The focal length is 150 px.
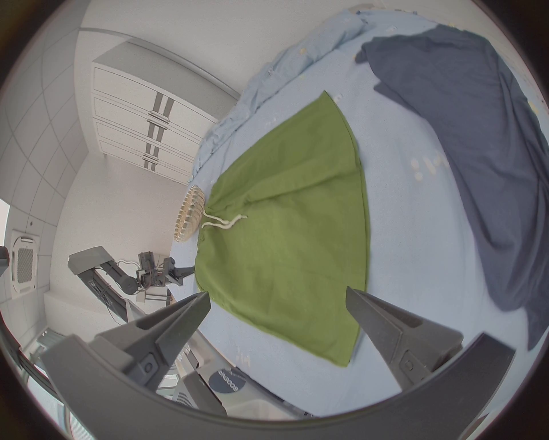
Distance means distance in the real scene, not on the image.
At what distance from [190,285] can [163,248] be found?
2957 millimetres

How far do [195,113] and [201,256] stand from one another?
1.408 meters

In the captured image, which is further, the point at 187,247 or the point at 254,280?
the point at 187,247

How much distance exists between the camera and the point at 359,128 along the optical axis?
19.9cm

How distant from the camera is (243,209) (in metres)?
0.344

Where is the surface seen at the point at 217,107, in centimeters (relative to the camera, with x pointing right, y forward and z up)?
(-55.7, 119.4, 111.2)

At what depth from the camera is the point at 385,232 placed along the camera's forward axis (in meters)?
0.142

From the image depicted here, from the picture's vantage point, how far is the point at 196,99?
1.031 meters

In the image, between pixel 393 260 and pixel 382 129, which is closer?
pixel 393 260

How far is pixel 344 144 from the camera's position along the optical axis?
202 mm

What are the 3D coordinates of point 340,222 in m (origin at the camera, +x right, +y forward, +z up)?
(0.086, 0.181, -0.003)

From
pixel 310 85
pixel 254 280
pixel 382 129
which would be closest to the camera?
pixel 382 129

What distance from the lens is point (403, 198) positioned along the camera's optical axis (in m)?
0.135

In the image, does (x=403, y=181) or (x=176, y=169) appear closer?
(x=403, y=181)

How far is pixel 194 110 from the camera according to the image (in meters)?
1.061

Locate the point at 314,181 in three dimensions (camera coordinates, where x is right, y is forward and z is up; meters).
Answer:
(0.062, 0.221, 0.060)

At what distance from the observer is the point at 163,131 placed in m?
1.240

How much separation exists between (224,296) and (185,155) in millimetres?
1955

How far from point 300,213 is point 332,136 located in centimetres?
15.0

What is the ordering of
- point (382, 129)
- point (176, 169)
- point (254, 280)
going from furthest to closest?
point (176, 169)
point (254, 280)
point (382, 129)

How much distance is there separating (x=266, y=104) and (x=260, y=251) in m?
0.593

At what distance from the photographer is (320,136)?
246 millimetres

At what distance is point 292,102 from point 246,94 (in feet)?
1.479
